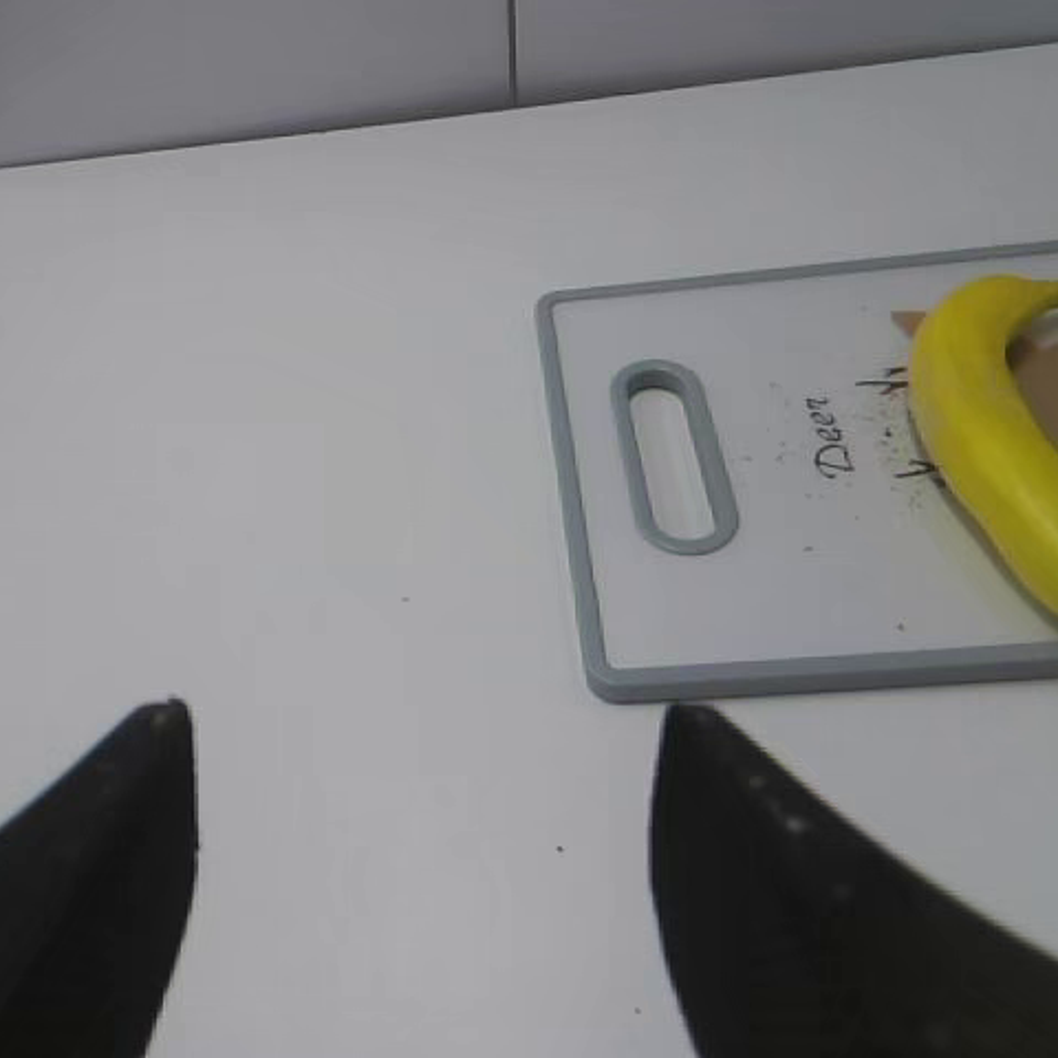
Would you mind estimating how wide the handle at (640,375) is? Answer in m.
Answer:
0.042
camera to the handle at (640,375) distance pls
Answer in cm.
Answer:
49.1
